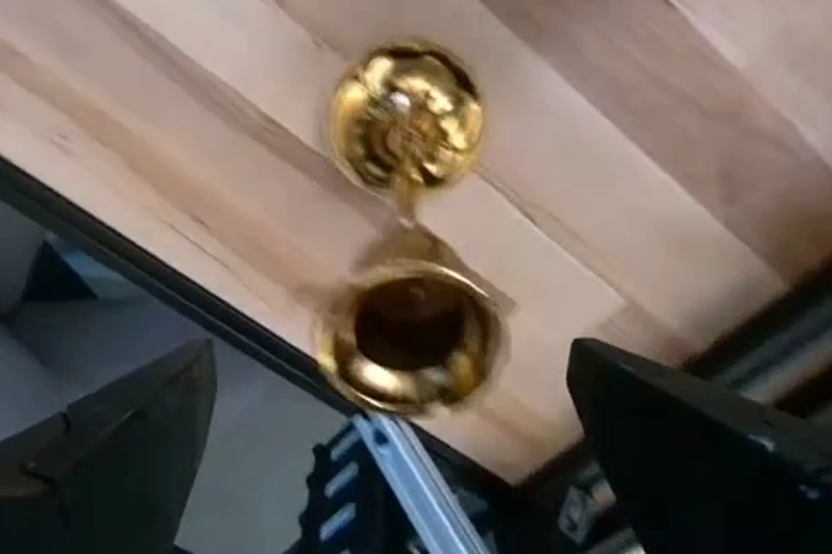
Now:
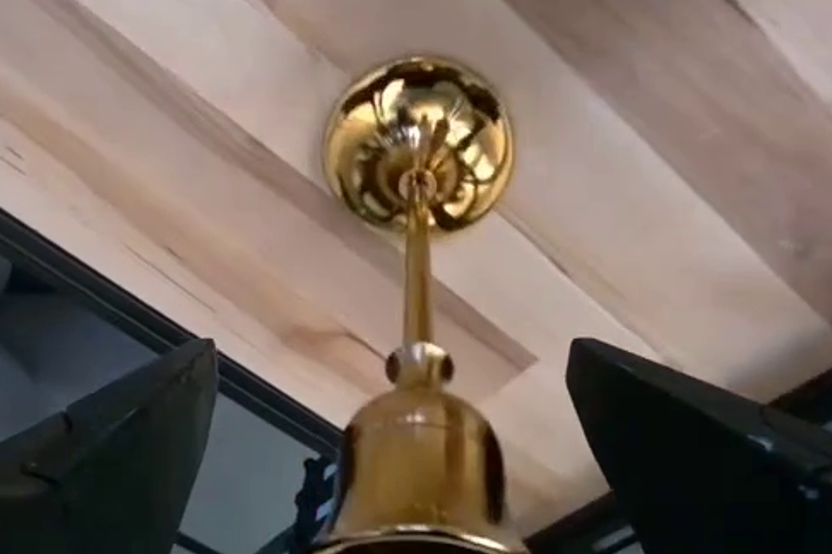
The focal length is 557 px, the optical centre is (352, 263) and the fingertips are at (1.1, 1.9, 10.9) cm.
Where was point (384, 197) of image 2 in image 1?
[383, 162]
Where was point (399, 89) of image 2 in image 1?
[387, 64]
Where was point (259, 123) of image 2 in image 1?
[272, 103]
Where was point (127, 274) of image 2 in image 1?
[158, 242]
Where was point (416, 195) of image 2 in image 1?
[406, 153]
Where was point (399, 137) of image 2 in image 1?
[389, 105]
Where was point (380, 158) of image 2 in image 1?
[376, 127]
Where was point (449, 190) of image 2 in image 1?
[434, 153]
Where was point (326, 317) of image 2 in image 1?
[332, 274]
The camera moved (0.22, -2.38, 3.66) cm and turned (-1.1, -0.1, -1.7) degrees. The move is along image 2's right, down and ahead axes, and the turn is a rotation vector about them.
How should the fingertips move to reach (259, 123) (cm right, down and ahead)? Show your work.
In image 1: (272, 103)
Lens distortion: small
With the camera's turn undone = (272, 103) rotated by (1.1, 0.1, 1.7) degrees = (277, 89)
Shift in y = 89 - 123 = -34 px
Pixels from centre = 89 - 263 = -174 px
Depth = (focal length * move down - pixels from centre * move ahead) / shift = (557 * (-2.38) - (-174) * 3.66) / (-34) = (-1325.66 - (-636.84)) / (-34) = -688.82 / (-34) = 20.3 cm
Right of the camera = (x - centre x) * depth / focal length = (259 - 352) * 20.3 / 557 = -3.4 cm
Down from the camera = (y - centre y) * depth / focal length = (123 - 263) * 20.3 / 557 = -5.1 cm
From the fingertips = (right, down, depth) - fingertips = (-3.4, -5.1, 20.3) - (1.1, 1.9, 10.9) = (-4.5, -7.0, 9.4) cm
Would the fingertips close on that exact spot? no
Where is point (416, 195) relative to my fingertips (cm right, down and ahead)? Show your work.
In image 1: (406, 153)
Lens distortion: small
With the camera's turn undone = (406, 153) rotated by (1.1, 0.1, 1.7) degrees = (411, 144)
Shift in y = 144 - 195 = -51 px
Pixels from centre = 144 - 263 = -119 px
Depth = (focal length * move down - pixels from centre * move ahead) / shift = (557 * (-2.38) - (-119) * 3.66) / (-51) = (-1325.66 - (-435.54)) / (-51) = -890.12 / (-51) = 17.5 cm
Right of the camera = (x - centre x) * depth / focal length = (416 - 352) * 17.5 / 557 = 2.0 cm
Down from the camera = (y - centre y) * depth / focal length = (195 - 263) * 17.5 / 557 = -2.1 cm
From the fingertips = (right, down, depth) - fingertips = (2.0, -2.1, 17.5) - (1.1, 1.9, 10.9) = (0.9, -4.0, 6.6) cm
Would the fingertips close on that exact spot? no
